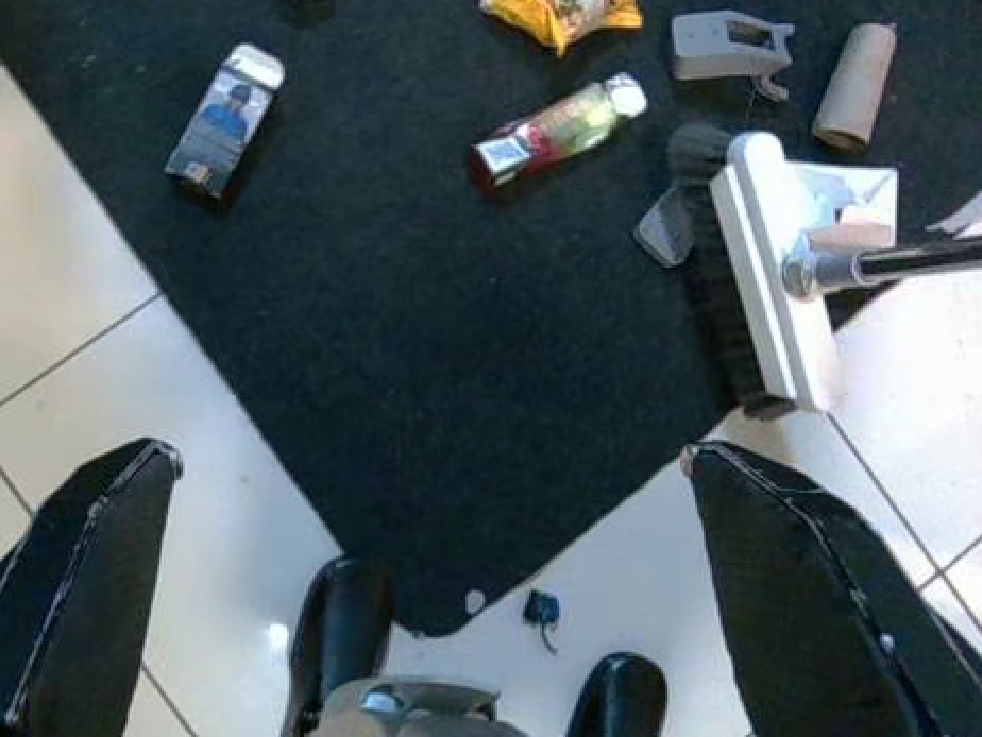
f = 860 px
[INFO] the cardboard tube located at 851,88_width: 2 in
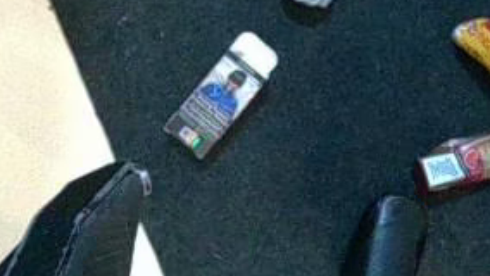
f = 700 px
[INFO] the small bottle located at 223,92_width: 2 in
